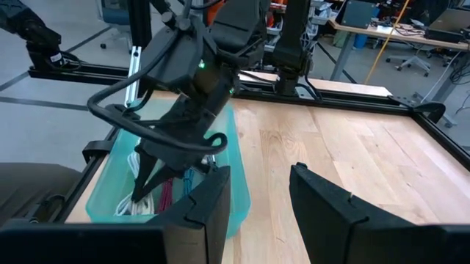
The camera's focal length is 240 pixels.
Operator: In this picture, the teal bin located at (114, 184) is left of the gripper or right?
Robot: left
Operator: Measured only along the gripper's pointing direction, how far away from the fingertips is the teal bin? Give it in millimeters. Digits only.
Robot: 194
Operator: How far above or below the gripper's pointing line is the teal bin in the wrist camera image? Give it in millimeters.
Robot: down 131
